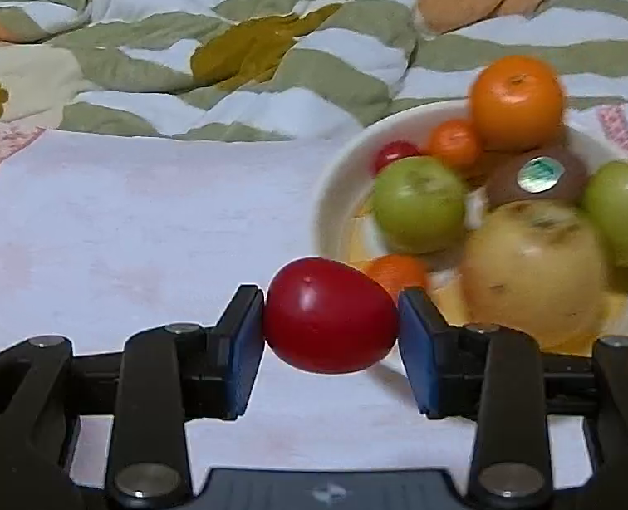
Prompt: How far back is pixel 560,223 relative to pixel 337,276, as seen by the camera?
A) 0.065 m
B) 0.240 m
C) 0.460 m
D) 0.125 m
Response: D)

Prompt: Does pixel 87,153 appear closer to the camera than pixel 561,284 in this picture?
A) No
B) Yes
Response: A)

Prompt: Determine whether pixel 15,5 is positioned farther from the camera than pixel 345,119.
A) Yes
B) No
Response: A)

